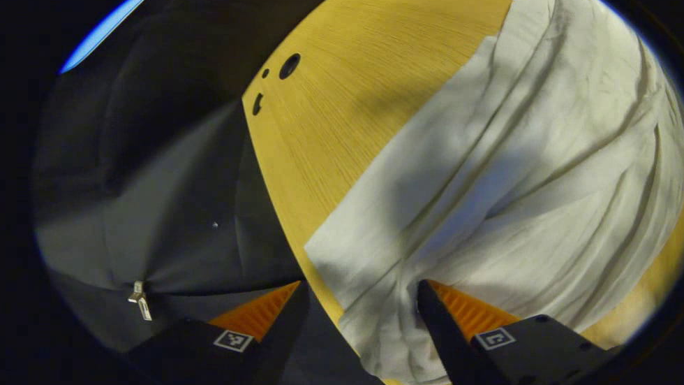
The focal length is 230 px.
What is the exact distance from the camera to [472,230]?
11.2 cm

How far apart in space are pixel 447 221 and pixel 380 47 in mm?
194

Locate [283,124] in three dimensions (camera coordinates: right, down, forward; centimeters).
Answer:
(-7.8, -10.0, 27.1)

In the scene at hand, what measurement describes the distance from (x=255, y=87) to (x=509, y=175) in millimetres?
451

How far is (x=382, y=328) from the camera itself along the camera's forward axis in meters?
0.131

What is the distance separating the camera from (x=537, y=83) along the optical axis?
0.085m

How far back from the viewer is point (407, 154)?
0.490 feet

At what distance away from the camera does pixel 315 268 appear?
0.199 meters

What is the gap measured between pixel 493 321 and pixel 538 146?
110 mm

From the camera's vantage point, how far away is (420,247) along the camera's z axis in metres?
0.129

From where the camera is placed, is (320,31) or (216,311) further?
(216,311)

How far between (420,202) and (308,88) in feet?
0.683

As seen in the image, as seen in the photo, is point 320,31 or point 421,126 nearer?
point 421,126

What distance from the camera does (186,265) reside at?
0.381 meters

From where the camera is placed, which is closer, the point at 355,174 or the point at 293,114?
the point at 355,174

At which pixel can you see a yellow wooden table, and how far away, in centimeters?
(363, 66), 18.8 centimeters

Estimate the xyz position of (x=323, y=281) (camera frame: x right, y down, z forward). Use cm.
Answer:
(-1.9, 9.3, 19.1)

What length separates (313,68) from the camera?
24.8cm
